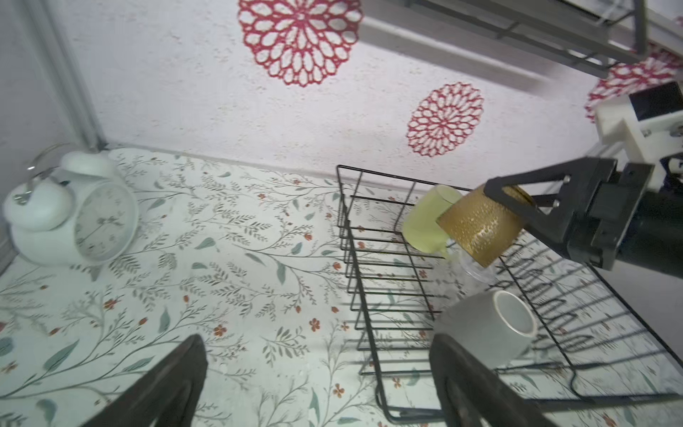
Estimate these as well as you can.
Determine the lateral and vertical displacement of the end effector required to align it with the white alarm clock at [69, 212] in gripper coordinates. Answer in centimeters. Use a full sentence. In the end effector's frame, pointing the fingers straight at the white alarm clock at [69, 212] calls for a shift of 26.2 cm to the left and 2.4 cm down.
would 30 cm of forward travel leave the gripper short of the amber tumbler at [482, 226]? No
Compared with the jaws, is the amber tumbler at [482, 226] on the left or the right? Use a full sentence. To reach the amber tumbler at [482, 226], the hand has to go right.
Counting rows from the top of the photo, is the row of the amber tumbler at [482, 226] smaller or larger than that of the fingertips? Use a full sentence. The row number is smaller for the amber tumbler at [482, 226].
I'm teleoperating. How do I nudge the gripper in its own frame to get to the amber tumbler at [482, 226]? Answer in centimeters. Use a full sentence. In the gripper frame, the offset from the fingertips to the amber tumbler at [482, 226] is 15.8 cm to the right, 3.2 cm down and 14.4 cm forward.
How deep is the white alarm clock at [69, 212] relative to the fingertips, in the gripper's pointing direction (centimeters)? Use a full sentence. To be level with the white alarm clock at [69, 212], the gripper must still advance 15.6 cm.
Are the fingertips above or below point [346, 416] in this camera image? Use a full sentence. The fingertips appear above point [346, 416] in the camera image.
